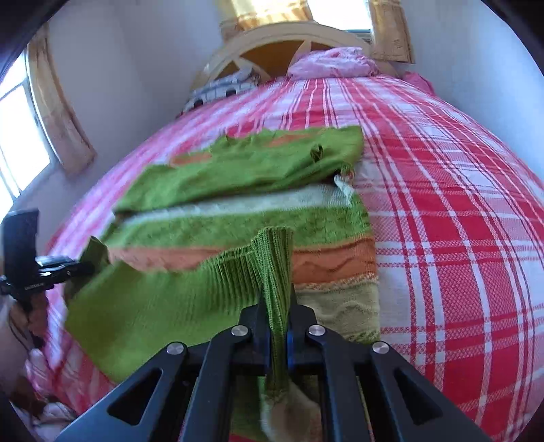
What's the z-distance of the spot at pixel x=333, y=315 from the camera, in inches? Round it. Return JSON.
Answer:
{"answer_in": 5}
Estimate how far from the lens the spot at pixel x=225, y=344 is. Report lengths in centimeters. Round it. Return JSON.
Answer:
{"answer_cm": 7}
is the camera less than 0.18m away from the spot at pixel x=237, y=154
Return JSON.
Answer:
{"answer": false}
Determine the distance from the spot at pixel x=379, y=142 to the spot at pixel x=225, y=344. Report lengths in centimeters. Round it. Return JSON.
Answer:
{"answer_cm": 33}
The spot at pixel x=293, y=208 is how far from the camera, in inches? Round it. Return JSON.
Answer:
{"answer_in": 8}
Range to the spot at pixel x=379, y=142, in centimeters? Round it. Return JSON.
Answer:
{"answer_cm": 27}
